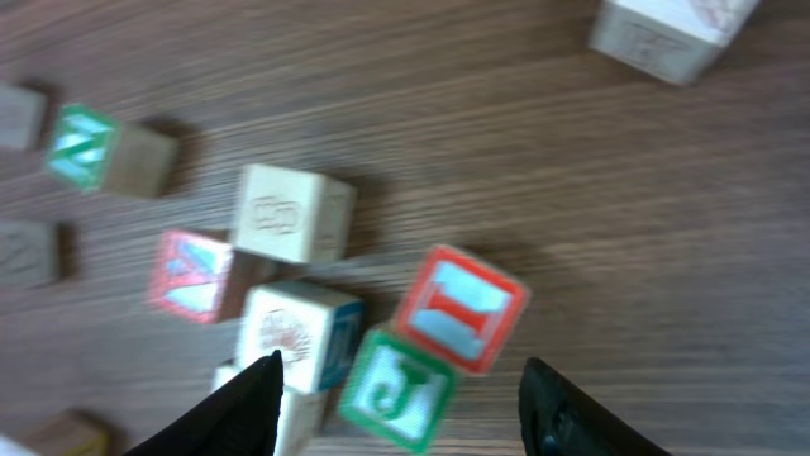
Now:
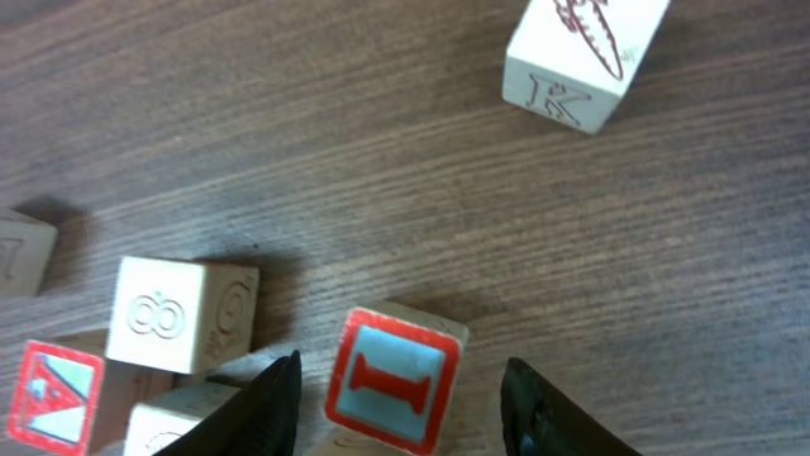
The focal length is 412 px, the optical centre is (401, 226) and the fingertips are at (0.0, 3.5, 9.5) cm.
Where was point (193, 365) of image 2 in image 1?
[306, 257]
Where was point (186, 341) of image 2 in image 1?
[302, 237]
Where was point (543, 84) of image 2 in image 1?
[645, 34]
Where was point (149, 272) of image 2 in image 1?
[273, 177]
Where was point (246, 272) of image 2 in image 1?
[348, 189]
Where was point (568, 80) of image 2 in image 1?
[673, 31]
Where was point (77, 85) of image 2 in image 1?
[196, 15]
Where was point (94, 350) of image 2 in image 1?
[219, 240]
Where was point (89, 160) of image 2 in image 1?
[204, 83]
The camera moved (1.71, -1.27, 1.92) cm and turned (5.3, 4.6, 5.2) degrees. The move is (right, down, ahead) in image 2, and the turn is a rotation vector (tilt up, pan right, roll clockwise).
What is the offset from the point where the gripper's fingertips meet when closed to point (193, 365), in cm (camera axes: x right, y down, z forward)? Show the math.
Same point in image 1: (306, 257)
Lens distortion: small
With the camera's turn undone = (306, 257) rotated by (-5.3, -4.6, -5.2) degrees = (274, 307)
Shift in x = 274 − 193 = 81 px
Pixels from centre = 274 − 401 = -127 px
Depth = (focal length × move right − pixels from centre × move ahead) ÷ shift = (412 × 1.71 − (-127) × 1.92) ÷ 81 = (704.52 − (-243.84)) ÷ 81 = 948.36 ÷ 81 = 11.7 cm
Right of the camera = (x − centre x) × depth ÷ focal length = (193 − 401) × 11.7 ÷ 412 = -5.9 cm
Down from the camera = (y − centre y) × depth ÷ focal length = (365 − 226) × 11.7 ÷ 412 = 3.9 cm
From the fingertips = (right, down, depth) − fingertips = (-5.9, 3.9, 11.7) − (0.0, 3.5, 9.5) = (-5.9, 0.4, 2.2) cm
Is that point where the fingertips would close? no
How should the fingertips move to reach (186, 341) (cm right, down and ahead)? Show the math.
Same point in image 1: (302, 237)
Lens distortion: small
With the camera's turn undone = (302, 237) rotated by (-5.3, -4.6, -5.2) degrees = (269, 287)
Shift in x = 269 − 186 = 83 px
Pixels from centre = 269 − 401 = -132 px
Depth = (focal length × move right − pixels from centre × move ahead) ÷ shift = (412 × 1.71 − (-132) × 1.92) ÷ 83 = (704.52 − (-253.44)) ÷ 83 = 957.96 ÷ 83 = 11.5 cm
Right of the camera = (x − centre x) × depth ÷ focal length = (186 − 401) × 11.5 ÷ 412 = -6.0 cm
Down from the camera = (y − centre y) × depth ÷ focal length = (341 − 226) × 11.5 ÷ 412 = 3.2 cm
From the fingertips = (right, down, depth) − fingertips = (-6.0, 3.2, 11.5) − (0.0, 3.5, 9.5) = (-6.0, -0.3, 2.0) cm
Is that point where the fingertips would close? no
